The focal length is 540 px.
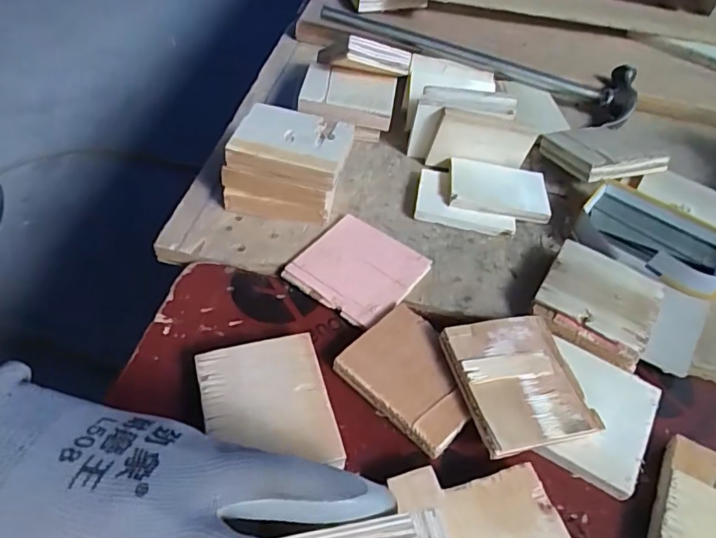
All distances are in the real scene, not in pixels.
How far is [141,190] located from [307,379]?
3.750ft

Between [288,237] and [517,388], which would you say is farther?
[288,237]

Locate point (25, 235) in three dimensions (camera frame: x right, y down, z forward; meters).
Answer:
(-0.753, -0.076, 1.226)

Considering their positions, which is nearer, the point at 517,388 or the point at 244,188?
the point at 517,388

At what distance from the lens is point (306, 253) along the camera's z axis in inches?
17.35

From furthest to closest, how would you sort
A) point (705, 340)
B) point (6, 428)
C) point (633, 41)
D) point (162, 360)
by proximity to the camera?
1. point (633, 41)
2. point (705, 340)
3. point (162, 360)
4. point (6, 428)

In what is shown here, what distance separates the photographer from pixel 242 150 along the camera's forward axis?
0.428 metres

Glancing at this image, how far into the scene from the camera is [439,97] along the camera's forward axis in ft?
1.650

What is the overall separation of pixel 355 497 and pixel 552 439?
0.525 feet

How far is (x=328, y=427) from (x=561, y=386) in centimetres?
15.9

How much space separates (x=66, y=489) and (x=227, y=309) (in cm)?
21.6

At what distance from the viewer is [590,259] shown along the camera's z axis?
444 mm

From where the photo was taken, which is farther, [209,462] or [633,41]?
[633,41]

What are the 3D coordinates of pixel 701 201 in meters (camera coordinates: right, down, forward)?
(0.323, -0.064, 0.508)

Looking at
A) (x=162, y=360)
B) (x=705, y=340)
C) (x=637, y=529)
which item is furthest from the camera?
(x=705, y=340)

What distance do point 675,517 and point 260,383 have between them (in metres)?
0.263

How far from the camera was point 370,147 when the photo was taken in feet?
1.800

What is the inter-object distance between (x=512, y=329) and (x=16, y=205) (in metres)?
1.216

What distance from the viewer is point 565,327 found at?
15.89 inches

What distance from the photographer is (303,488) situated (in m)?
0.226

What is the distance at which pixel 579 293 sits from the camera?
0.418m

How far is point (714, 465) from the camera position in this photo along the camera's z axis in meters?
0.348

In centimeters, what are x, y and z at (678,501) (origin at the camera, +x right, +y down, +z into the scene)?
(19.5, 14.1, 32.8)
